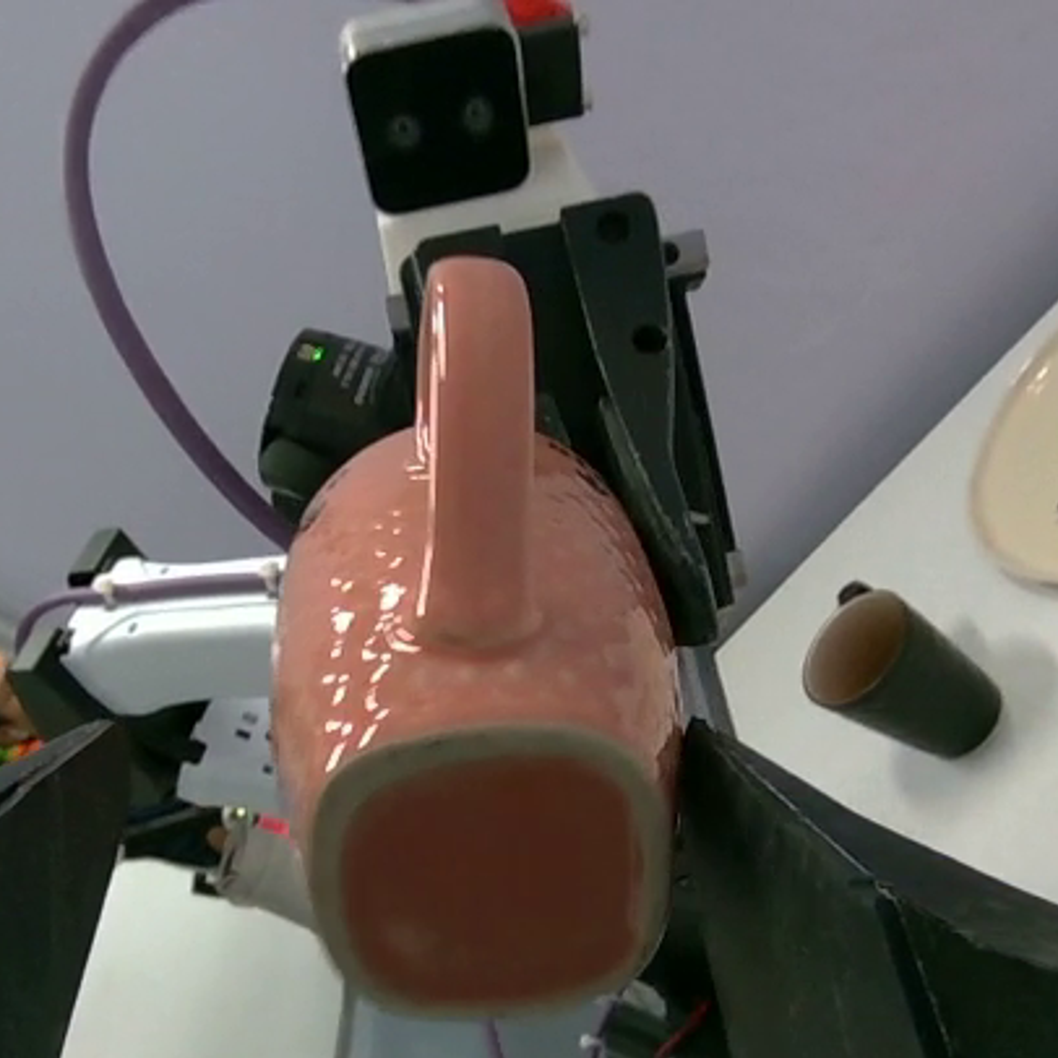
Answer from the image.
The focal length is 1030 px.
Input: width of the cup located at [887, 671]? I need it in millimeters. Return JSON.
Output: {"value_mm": 57}
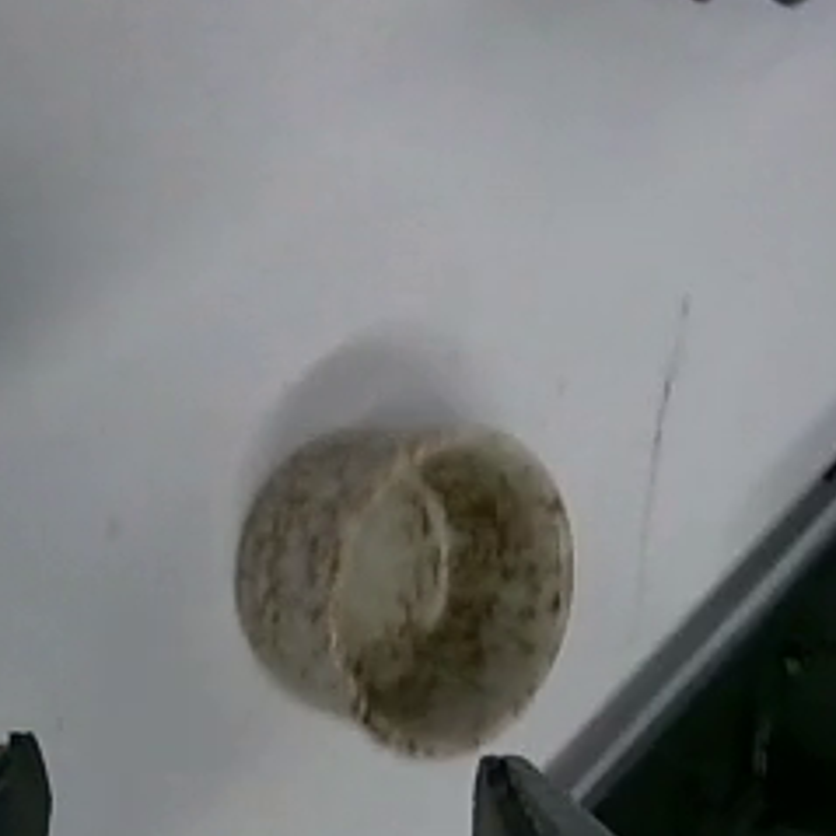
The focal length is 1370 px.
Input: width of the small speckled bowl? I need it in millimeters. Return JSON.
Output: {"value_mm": 76}
